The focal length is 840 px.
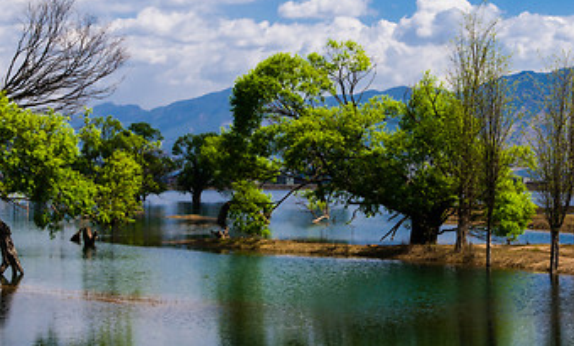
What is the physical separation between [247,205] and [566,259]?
2626 cm

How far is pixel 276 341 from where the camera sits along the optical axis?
32.6 metres

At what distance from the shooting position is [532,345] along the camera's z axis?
3204cm

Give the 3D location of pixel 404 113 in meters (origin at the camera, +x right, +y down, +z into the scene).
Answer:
(9.99, -5.02, 71.19)

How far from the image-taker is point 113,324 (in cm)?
3587

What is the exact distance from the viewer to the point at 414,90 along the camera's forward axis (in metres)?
70.1

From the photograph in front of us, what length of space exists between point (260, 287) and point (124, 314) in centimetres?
1192

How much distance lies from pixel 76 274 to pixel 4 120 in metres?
13.7

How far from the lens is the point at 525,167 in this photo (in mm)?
65456

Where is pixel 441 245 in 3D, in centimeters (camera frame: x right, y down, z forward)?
(1304, 612, 7029)

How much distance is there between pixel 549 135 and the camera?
57734 millimetres

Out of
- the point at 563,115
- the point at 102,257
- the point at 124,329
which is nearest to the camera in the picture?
the point at 124,329

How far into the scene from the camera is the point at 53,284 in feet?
162

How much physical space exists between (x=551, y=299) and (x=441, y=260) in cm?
1970

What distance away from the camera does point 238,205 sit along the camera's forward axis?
233ft

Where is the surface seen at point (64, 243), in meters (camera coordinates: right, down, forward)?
(-20.99, 6.72, 79.87)

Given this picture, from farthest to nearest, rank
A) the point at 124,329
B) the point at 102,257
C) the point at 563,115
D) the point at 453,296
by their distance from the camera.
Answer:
1. the point at 102,257
2. the point at 563,115
3. the point at 453,296
4. the point at 124,329

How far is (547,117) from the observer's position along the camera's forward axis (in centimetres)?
5727

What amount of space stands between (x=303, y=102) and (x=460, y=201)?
57.4 feet

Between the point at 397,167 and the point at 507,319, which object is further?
the point at 397,167

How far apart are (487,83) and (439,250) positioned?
13787 millimetres

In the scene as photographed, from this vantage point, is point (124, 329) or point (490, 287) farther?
point (490, 287)

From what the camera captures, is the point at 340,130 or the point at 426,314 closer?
the point at 426,314
